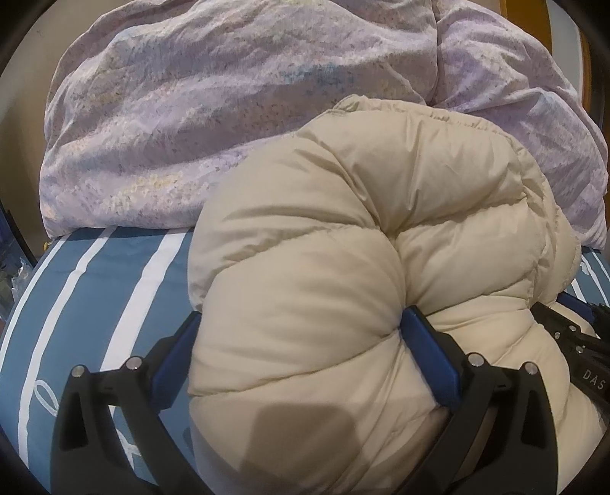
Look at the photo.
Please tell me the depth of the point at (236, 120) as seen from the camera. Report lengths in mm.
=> Approx. 188 mm
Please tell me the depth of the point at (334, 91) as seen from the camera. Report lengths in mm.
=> Approx. 177 mm
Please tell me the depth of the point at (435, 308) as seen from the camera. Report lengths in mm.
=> Approx. 102 mm
